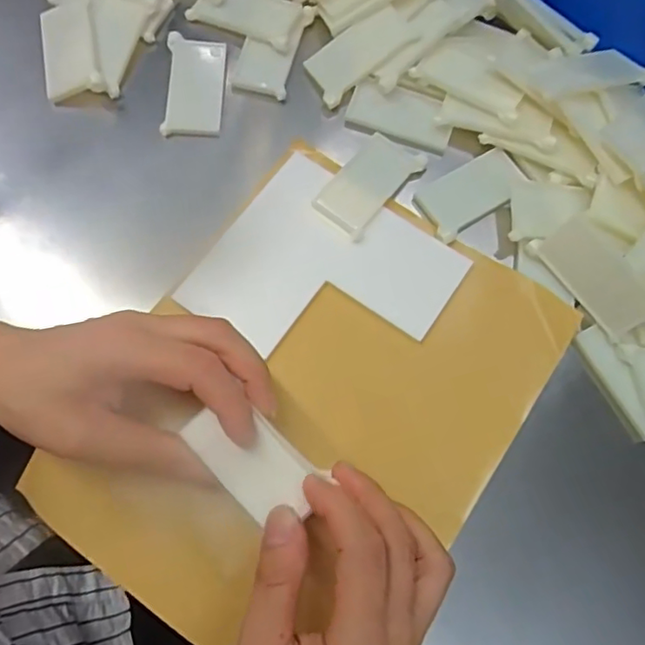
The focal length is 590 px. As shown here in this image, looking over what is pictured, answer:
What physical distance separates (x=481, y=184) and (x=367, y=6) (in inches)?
5.63

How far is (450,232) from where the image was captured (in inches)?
14.42

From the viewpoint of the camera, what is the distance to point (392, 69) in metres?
0.391

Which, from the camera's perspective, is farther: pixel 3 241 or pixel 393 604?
pixel 3 241

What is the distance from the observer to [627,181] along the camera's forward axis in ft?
1.170

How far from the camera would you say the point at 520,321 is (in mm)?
345

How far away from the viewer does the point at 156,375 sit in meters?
0.263

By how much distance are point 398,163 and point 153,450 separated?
0.230 meters

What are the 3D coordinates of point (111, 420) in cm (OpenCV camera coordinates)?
(-9.7, 4.5, 27.3)

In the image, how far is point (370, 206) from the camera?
1.207 feet

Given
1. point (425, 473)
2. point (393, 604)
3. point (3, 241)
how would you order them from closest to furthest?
point (393, 604) → point (425, 473) → point (3, 241)

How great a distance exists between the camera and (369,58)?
1.290 feet

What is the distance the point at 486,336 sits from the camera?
344 millimetres

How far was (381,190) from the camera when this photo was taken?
1.218 feet

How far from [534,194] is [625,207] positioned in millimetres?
53

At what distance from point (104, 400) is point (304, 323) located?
0.121m

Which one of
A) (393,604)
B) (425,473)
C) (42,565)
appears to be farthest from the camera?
(42,565)

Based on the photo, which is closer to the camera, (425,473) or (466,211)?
(425,473)

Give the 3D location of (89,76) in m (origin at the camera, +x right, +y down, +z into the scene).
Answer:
(-0.147, -0.155, 0.373)

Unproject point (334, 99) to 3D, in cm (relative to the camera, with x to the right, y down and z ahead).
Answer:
(0.8, -14.8, 39.3)

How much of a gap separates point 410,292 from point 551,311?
0.085 m

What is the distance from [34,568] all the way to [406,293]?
285mm

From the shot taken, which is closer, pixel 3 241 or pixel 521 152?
pixel 521 152
